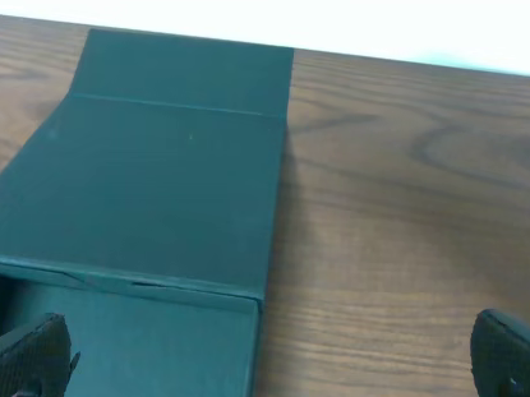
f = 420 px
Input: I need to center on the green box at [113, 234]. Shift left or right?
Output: The answer is left.
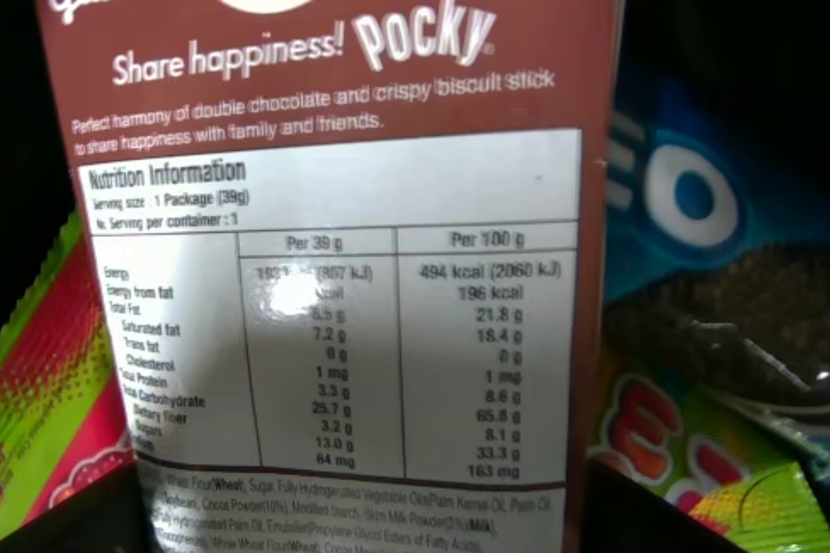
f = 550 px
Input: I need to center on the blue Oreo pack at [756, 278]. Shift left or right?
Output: The answer is right.
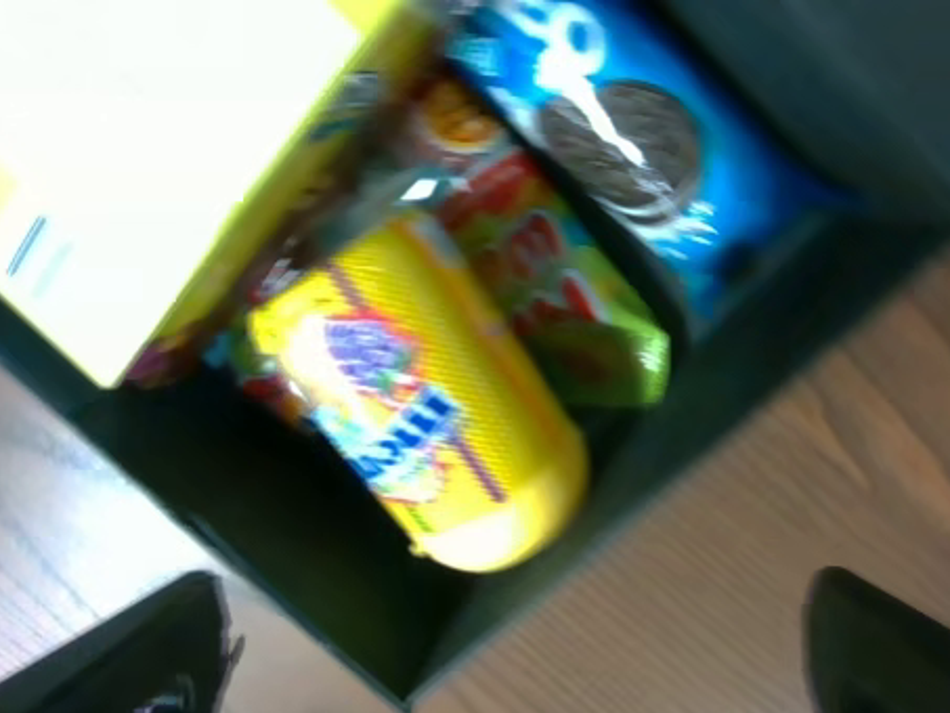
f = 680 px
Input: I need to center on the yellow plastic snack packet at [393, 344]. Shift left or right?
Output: The answer is left.
